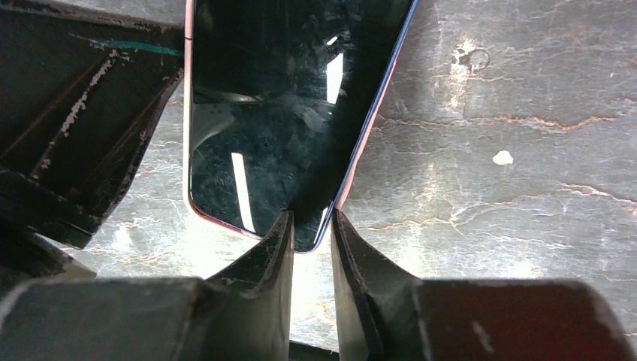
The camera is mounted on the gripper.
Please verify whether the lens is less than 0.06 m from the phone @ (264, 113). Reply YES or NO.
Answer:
NO
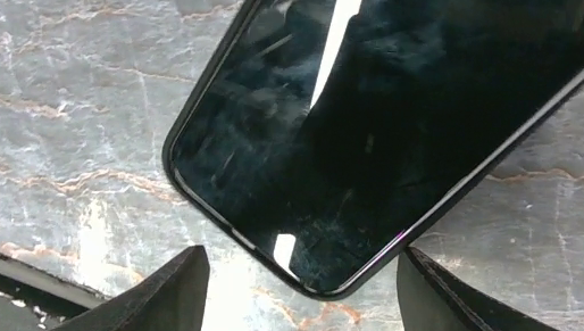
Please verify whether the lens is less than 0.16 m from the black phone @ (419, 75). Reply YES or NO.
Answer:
YES
